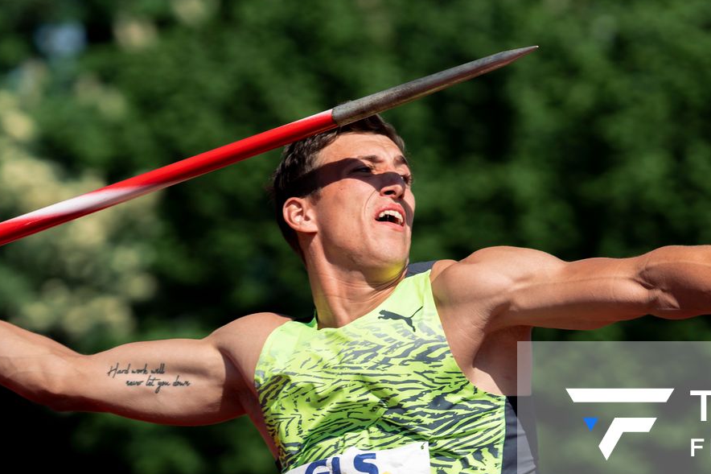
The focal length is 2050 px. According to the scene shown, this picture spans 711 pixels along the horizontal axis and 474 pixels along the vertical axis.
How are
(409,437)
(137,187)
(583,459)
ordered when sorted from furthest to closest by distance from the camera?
(583,459) → (137,187) → (409,437)

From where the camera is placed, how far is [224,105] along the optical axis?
18071 mm

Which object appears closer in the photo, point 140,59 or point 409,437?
point 409,437

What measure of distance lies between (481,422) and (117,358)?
3.91 ft

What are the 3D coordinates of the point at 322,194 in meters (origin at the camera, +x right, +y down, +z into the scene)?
(-0.08, -0.11, 5.24)

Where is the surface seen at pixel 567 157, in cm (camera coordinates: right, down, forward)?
(184, -69, 1776)

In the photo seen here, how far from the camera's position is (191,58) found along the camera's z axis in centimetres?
1844

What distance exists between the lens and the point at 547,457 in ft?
56.2

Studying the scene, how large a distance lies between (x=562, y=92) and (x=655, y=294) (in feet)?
43.3

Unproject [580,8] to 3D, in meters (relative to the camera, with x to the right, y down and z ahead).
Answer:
(2.02, -2.06, 18.36)

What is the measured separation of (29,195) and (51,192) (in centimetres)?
20

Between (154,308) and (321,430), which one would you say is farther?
(154,308)

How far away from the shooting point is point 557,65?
17.8 m

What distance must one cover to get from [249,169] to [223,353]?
12670mm

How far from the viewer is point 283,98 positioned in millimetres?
17747

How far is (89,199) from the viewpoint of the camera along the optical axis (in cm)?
579

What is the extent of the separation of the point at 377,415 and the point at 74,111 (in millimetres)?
14502

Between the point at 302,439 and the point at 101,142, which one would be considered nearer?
the point at 302,439

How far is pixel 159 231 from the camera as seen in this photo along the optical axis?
60.9 ft

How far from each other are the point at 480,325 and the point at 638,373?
1225 centimetres

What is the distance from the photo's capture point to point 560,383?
1689cm

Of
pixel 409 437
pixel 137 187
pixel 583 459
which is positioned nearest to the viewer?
pixel 409 437

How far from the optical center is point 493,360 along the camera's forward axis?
4.93 m
